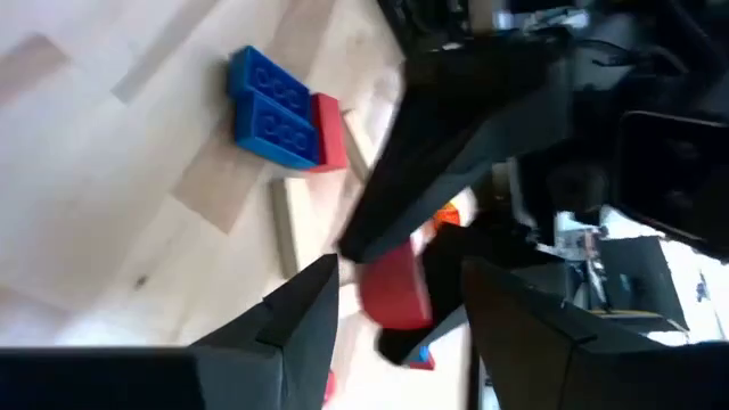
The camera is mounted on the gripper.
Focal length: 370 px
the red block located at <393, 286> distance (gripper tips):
0.8 centimeters.
